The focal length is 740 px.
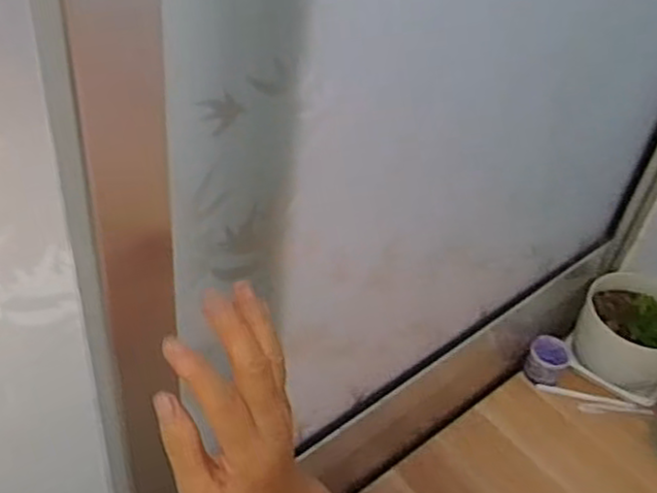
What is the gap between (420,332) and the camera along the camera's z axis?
765 millimetres

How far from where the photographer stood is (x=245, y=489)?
0.407 m

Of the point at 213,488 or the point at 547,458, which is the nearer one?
the point at 213,488

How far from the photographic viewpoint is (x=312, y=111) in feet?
1.456

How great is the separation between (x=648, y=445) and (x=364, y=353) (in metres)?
0.487

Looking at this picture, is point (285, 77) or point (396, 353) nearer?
point (285, 77)

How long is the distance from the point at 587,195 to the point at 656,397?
28.4 cm

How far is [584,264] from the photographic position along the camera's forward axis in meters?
1.056

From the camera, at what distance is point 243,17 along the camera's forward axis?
36.3 cm

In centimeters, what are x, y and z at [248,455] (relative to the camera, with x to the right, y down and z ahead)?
(-4.4, 11.4, 40.4)

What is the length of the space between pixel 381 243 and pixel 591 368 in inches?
22.21

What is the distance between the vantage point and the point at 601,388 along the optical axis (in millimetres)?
1042

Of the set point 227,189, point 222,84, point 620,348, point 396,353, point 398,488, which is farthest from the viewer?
point 620,348

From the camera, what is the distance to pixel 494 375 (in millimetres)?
1016

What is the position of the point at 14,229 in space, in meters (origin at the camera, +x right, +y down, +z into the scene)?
(-0.168, -0.009, 0.382)

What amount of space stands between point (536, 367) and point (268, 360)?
2.326 ft

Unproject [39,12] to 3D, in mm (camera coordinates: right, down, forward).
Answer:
(-124, -101, 304)

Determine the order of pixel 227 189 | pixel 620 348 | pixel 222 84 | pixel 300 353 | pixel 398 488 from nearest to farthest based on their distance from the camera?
pixel 222 84
pixel 227 189
pixel 300 353
pixel 398 488
pixel 620 348

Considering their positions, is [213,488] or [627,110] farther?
[627,110]

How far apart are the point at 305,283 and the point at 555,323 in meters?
0.630

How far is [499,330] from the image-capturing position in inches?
40.84

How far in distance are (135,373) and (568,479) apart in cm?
67.6

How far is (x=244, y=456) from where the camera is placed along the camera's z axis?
0.403 meters
